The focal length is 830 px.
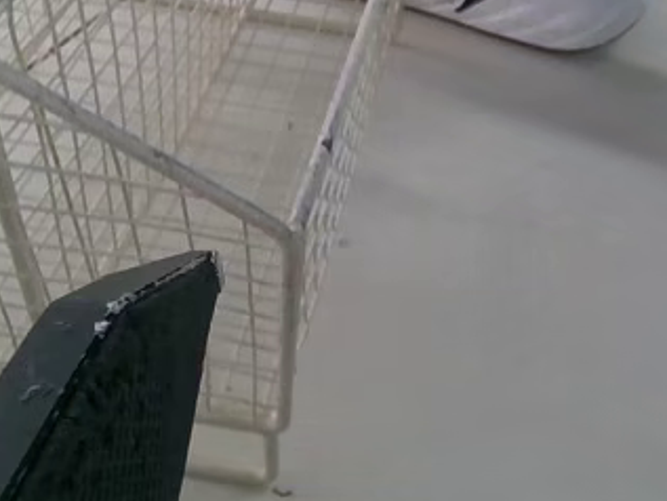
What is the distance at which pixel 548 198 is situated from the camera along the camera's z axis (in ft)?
1.132

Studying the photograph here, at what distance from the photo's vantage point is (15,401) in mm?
68

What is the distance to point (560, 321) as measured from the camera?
11.92 inches

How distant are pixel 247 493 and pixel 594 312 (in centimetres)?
14.3

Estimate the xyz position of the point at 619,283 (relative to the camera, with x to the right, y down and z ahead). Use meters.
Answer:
(0.112, 0.013, 0.316)

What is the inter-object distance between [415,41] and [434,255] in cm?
13.9

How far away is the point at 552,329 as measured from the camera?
0.300 meters

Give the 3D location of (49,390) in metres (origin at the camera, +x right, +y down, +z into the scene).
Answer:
(-0.022, 0.011, 0.068)

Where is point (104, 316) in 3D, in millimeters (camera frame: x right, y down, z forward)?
(-20, 6, 76)

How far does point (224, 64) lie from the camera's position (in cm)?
38.4

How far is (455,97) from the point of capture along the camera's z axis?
384mm

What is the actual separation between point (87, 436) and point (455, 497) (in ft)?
0.671

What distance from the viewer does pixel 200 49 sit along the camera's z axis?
38.7 centimetres

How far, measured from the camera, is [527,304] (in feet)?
1.008

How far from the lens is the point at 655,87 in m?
0.402
